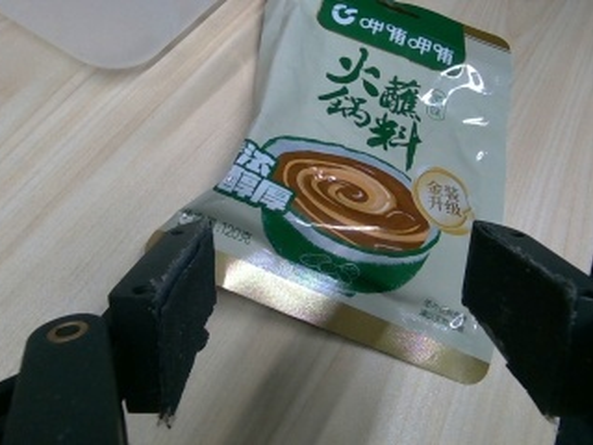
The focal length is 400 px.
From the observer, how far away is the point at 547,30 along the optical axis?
8.83 inches

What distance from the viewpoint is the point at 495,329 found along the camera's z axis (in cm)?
8.3

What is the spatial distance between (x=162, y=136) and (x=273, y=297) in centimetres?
8.1

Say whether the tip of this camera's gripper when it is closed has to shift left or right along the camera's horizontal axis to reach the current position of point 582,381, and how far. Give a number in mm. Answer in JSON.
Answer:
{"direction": "right", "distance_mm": 36}

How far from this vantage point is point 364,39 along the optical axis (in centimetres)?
18.6

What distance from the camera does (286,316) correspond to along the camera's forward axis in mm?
138

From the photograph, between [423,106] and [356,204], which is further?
[423,106]

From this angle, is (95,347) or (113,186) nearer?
(95,347)

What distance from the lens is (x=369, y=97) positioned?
0.174 m

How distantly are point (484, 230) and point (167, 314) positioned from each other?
2.66 inches

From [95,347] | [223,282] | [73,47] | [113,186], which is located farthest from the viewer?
[73,47]

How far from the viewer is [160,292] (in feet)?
0.219

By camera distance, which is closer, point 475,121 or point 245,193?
point 245,193

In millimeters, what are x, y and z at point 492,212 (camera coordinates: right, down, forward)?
(81, -4, 163)

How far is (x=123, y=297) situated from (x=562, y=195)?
0.187 metres

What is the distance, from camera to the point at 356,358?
135 mm

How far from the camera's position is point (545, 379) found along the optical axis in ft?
0.229

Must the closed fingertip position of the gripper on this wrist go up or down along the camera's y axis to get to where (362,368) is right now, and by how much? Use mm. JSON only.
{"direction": "down", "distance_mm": 41}

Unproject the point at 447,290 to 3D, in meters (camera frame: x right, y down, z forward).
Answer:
(0.054, 0.024, 0.142)

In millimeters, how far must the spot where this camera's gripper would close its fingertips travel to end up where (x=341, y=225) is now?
24

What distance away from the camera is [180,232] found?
86mm

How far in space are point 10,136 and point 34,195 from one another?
2.8 cm

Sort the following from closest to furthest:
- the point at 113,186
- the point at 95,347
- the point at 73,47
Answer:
the point at 95,347 < the point at 113,186 < the point at 73,47

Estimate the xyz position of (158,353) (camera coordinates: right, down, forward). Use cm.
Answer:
(-2.2, 2.1, 6.6)

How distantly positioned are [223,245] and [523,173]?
5.45 inches

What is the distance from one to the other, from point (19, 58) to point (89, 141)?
52 mm

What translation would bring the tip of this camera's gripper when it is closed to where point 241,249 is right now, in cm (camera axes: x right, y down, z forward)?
(-3.0, 0.1, 1.8)
